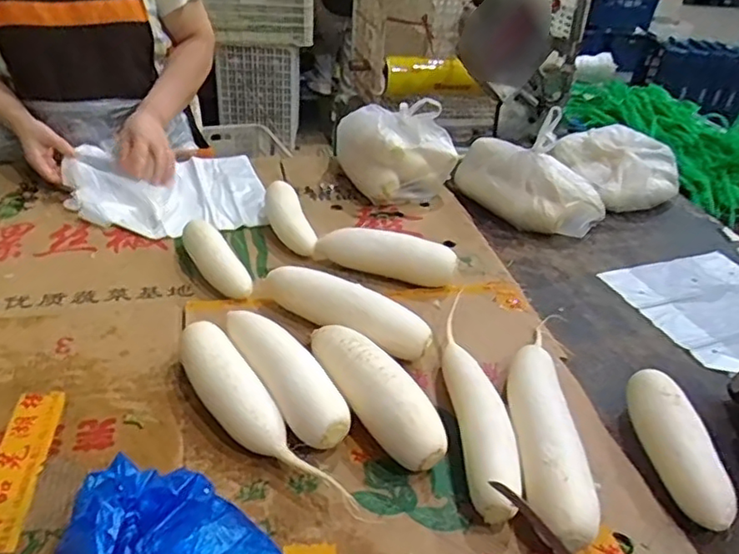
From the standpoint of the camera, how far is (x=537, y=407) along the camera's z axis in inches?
26.18

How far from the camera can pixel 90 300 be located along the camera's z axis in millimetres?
840

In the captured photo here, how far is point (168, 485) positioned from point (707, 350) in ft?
2.519

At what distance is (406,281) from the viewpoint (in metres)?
0.932

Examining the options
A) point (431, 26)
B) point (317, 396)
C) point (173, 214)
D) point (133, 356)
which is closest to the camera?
point (317, 396)

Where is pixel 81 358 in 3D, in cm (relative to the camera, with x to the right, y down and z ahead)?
(-35.4, 10.0, 73.4)

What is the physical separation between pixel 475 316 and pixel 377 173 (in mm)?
367

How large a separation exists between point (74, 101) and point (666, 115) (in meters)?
1.333

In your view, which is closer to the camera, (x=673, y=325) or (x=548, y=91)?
(x=673, y=325)

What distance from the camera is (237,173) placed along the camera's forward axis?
115.7 centimetres

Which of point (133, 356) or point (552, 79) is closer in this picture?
point (133, 356)

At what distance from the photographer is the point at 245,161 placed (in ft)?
3.940

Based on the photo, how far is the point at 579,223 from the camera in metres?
1.099

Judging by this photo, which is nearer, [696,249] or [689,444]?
[689,444]

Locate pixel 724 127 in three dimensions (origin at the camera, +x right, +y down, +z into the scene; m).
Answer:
(0.873, -0.368, 1.468)

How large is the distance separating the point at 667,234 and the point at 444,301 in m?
0.561

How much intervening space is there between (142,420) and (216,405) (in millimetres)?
89

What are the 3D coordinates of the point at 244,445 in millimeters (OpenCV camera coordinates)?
(-133, 180, 638)

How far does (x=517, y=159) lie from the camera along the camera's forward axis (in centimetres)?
108.3

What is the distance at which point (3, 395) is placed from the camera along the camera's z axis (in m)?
0.680

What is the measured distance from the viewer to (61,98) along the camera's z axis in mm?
1113

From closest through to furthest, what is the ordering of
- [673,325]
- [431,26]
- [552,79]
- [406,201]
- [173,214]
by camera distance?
[673,325]
[173,214]
[406,201]
[552,79]
[431,26]

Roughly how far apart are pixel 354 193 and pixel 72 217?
19.39 inches
